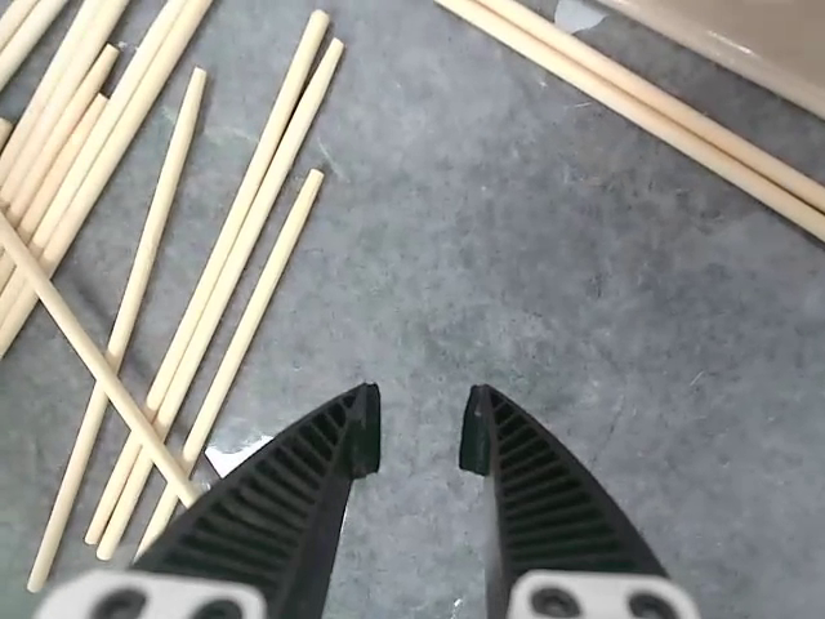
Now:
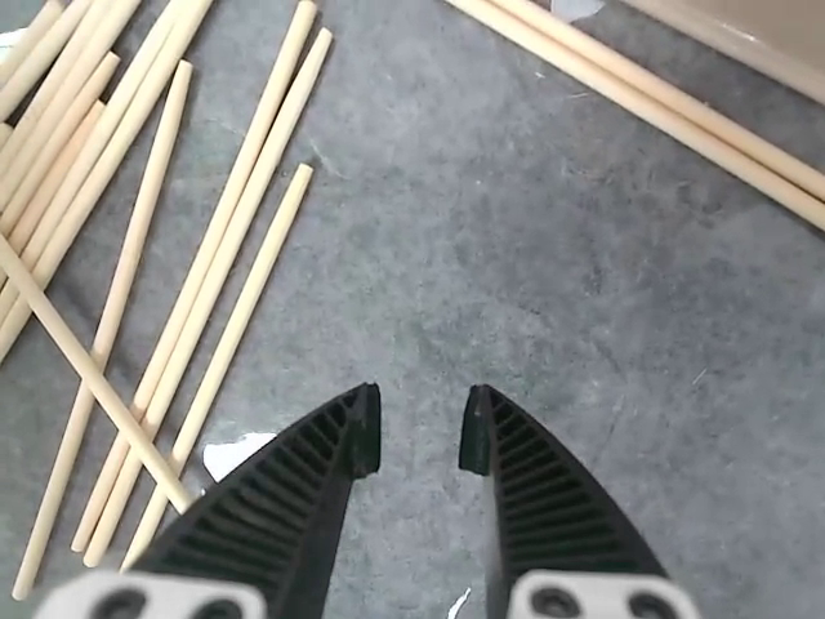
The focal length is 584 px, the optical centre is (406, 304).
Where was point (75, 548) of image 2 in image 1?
[88, 541]
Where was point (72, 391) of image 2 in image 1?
[87, 389]
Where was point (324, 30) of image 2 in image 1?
[335, 40]
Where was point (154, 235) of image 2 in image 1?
[168, 237]
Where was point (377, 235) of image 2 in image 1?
[384, 238]
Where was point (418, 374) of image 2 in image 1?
[423, 374]
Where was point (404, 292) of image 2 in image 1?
[410, 294]
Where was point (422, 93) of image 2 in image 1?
[429, 101]
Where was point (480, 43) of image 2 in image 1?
[486, 54]
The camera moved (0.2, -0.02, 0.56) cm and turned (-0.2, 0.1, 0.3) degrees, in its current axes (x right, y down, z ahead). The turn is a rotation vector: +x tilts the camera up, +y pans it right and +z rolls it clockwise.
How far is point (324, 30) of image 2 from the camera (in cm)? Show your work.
Same point in image 1: (335, 40)
Lens distortion: small
Corrected for the turn = (335, 40) rotated by (0.2, -0.1, -0.3) degrees = (332, 38)
Parallax in x = 332 - 324 = 8 px, too small to triangulate
Depth by eye ≈ 17.7 cm
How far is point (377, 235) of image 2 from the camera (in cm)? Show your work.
Same point in image 1: (384, 238)
Lens distortion: small
Corrected for the turn = (384, 238) rotated by (0.2, -0.1, -0.3) degrees = (383, 236)
Parallax in x = 383 - 377 = 6 px, too small to triangulate
Depth by eye ≈ 18.2 cm
